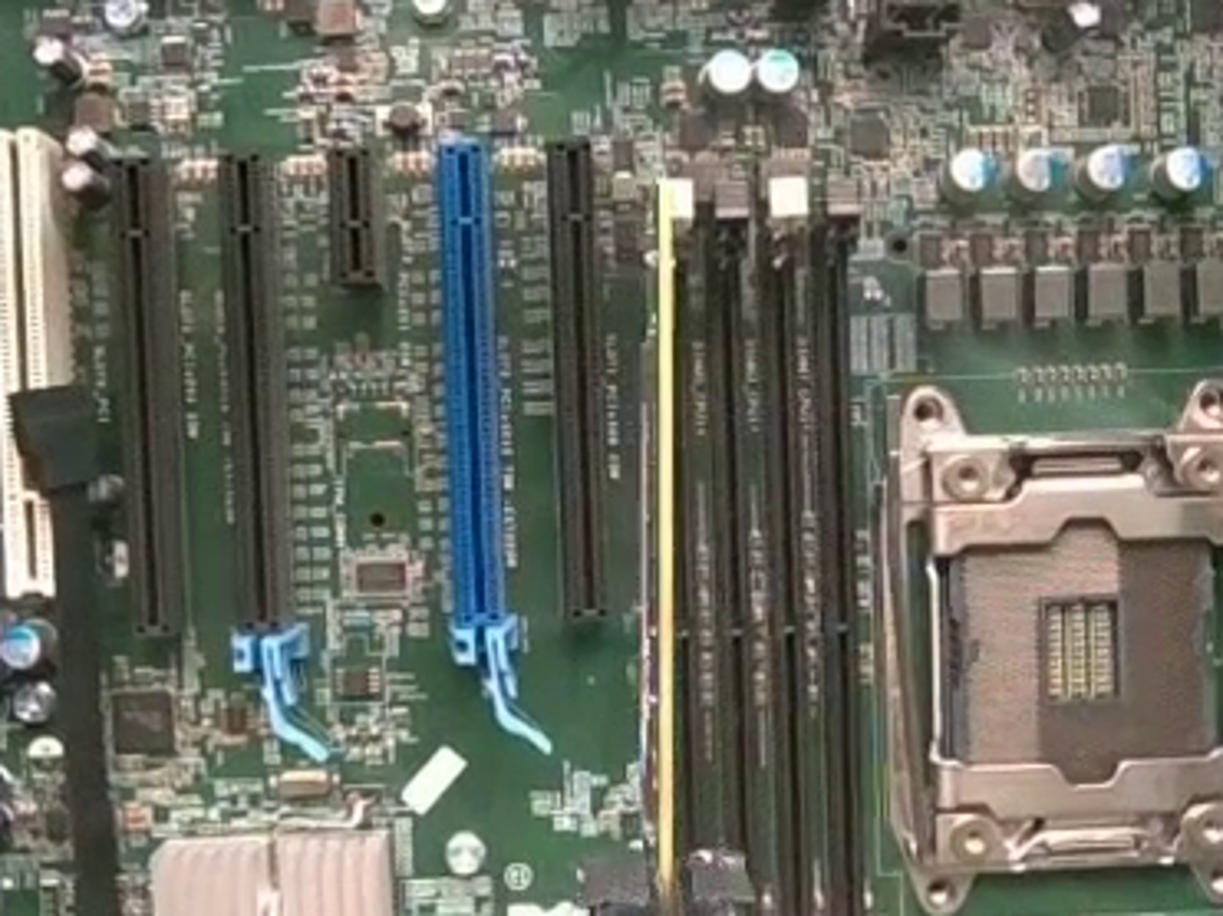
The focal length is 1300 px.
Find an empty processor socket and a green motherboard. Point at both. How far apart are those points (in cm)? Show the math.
Empty processor socket: pixel (1082, 644), depth ≈ 25.0 cm
Green motherboard: pixel (347, 746), depth ≈ 25.1 cm
Gap in the image plane ≈ 14.3 cm
Depth gap = 25.1 − 25.0 = 0.1 cm
Straight-line distance = √(gap in the image plane² + depth gap²) = √(14.3² + 0.1²) = 14.3 cm
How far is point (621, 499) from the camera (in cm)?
24.9
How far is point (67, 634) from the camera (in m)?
0.238
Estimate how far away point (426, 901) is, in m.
0.252
